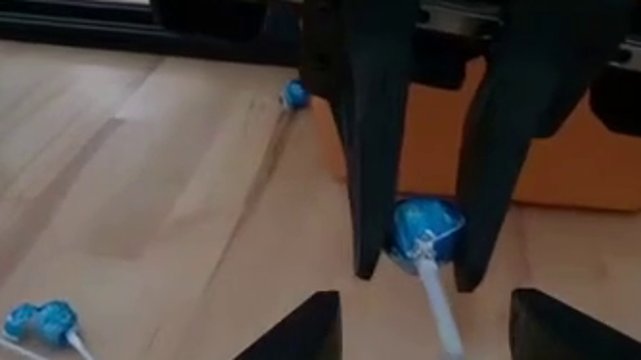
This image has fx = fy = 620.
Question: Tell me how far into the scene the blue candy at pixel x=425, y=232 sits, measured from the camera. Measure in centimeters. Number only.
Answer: 14.0

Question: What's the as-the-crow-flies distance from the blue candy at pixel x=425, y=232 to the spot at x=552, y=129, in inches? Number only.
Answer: 2.8

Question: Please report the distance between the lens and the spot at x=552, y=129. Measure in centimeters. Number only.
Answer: 18.5

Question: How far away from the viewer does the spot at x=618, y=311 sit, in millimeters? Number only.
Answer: 334

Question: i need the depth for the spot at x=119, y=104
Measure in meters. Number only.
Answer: 0.525

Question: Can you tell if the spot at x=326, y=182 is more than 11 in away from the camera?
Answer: yes

